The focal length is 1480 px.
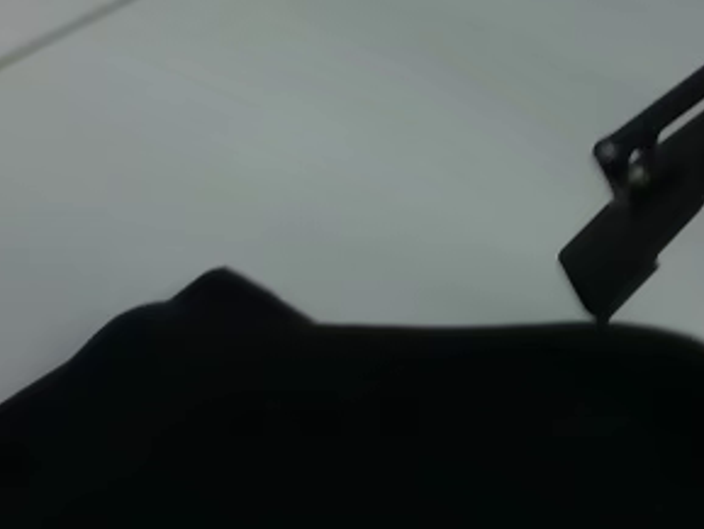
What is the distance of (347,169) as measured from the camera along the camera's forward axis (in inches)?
20.22

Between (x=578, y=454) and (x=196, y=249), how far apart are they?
0.13 m

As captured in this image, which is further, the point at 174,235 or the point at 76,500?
the point at 174,235

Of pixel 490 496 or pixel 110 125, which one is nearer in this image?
pixel 490 496

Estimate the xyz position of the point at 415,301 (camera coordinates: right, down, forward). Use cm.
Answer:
(1.9, 1.1, 46.0)

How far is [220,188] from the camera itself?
1.589 ft

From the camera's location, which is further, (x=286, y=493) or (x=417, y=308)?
(x=417, y=308)

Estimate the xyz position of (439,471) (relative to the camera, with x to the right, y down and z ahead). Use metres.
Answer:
(0.022, 0.052, 0.381)

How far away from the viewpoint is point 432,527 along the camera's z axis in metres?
0.37

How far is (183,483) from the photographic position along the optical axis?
14.15 inches

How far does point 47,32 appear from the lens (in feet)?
1.78

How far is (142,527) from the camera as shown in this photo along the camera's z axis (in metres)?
0.35

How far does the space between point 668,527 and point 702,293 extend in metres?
0.14

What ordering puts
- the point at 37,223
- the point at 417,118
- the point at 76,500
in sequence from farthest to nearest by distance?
the point at 417,118 > the point at 37,223 > the point at 76,500

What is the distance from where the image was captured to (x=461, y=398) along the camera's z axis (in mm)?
404

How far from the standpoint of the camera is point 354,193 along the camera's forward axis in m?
0.50

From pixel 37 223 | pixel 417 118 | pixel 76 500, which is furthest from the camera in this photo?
pixel 417 118

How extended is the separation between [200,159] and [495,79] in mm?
155

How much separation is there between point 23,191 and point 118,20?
12.9 centimetres

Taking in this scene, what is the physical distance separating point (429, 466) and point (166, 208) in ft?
0.44

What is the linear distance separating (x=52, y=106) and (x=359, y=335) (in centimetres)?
15.5

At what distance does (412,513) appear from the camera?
36.9 centimetres

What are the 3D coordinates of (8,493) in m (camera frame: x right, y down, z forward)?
(-0.080, 0.053, 0.346)
